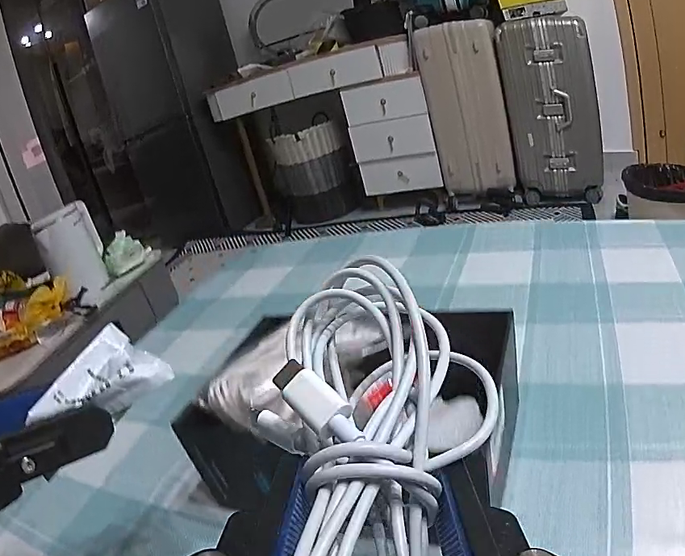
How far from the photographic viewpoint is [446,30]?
5.489 ft

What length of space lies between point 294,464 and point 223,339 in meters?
0.414

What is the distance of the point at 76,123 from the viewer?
2578 mm

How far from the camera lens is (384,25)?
1.819 meters

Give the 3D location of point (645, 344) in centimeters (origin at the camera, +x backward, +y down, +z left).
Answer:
(-32.8, 4.5, -23.3)

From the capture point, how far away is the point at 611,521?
208mm

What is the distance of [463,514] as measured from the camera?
0.086 metres

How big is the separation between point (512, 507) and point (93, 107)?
9.637 ft

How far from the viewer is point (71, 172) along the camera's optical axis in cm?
281.5

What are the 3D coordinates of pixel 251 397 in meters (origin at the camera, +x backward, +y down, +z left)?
(-0.246, 0.060, 0.047)

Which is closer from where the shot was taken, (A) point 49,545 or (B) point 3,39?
(A) point 49,545

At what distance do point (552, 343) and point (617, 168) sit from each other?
6.701 ft

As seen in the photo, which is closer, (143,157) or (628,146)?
(628,146)

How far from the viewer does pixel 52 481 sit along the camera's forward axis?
35.4 centimetres

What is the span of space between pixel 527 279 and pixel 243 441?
33.0 cm

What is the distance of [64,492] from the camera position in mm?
339

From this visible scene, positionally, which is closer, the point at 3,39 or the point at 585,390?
the point at 585,390

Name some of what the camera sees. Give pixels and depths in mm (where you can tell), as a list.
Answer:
- black box (227, 469): 263 mm
- coiled white charging cable (372, 436)
- pouch (106, 372): 188 mm
